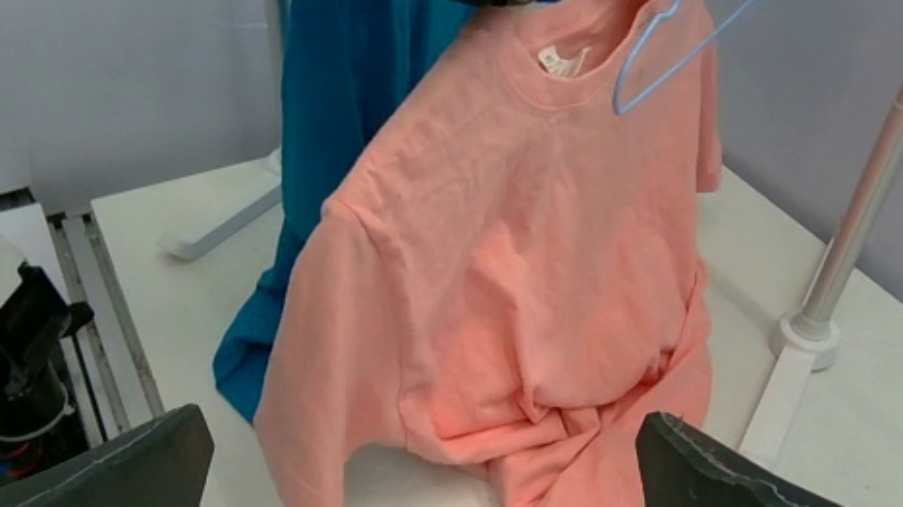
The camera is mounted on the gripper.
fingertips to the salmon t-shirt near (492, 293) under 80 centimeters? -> Yes.
